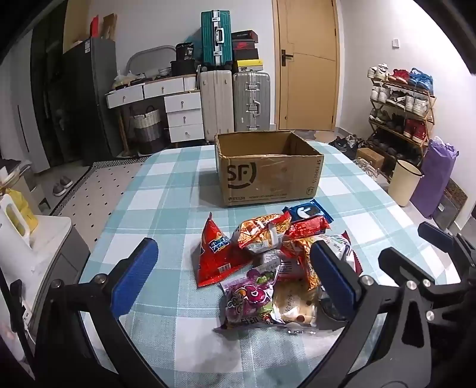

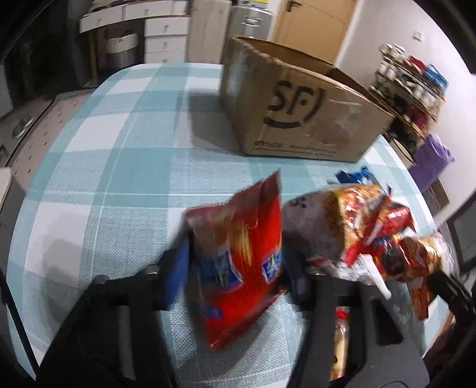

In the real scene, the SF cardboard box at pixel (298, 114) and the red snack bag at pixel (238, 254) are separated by 13 cm, point to point.
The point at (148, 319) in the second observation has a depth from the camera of 5 cm.
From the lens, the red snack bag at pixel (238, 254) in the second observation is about 8 cm away.
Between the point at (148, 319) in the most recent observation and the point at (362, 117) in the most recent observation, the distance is 24 cm.
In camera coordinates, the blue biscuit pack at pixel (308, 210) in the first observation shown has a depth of 30 cm.
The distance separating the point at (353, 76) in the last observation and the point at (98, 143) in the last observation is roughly 259 cm.
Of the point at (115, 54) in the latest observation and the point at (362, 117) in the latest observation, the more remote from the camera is the point at (115, 54) in the latest observation.
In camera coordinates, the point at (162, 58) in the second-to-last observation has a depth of 155 cm.
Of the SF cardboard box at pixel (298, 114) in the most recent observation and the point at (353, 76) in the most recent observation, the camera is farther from the point at (353, 76) in the most recent observation.
